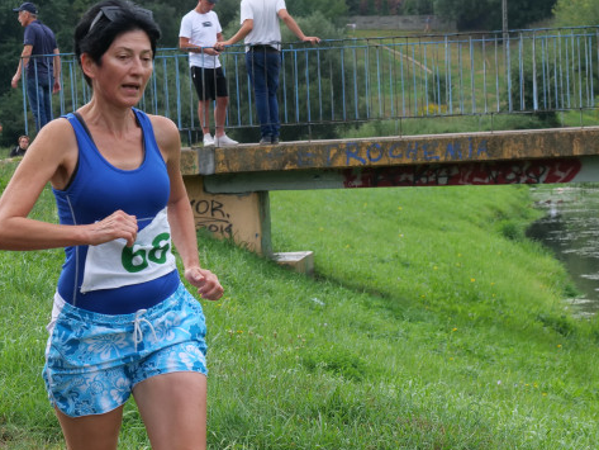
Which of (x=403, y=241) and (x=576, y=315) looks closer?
(x=576, y=315)

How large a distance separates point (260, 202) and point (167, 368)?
13.1m

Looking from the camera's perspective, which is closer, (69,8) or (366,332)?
(366,332)

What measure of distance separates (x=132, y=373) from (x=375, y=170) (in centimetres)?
1233

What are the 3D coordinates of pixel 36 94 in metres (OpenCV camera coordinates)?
(-3.61, -1.78, 17.61)

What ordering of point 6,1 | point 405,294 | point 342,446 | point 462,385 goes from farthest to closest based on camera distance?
point 6,1 → point 405,294 → point 462,385 → point 342,446

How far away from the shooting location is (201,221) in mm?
17204

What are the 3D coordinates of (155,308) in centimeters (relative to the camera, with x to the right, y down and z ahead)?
(-46, 27, 410)

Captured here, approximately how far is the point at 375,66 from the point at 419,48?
0.82m

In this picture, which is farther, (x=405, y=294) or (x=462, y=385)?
(x=405, y=294)

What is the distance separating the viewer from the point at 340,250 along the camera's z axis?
66.6 feet

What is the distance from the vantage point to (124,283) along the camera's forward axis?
4.05 metres

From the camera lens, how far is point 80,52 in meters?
4.15

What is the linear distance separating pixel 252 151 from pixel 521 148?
10.8 feet

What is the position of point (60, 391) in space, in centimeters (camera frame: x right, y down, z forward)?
(-78, 54, 412)

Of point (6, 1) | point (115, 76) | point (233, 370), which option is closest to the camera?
point (115, 76)

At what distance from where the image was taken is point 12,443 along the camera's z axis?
695 centimetres

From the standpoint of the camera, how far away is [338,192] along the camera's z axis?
1205 inches

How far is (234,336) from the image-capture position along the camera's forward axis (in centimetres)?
1028

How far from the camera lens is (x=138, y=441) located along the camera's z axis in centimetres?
682

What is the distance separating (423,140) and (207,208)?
3.15m

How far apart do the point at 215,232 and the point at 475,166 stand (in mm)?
3545

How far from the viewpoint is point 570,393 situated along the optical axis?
37.8 feet
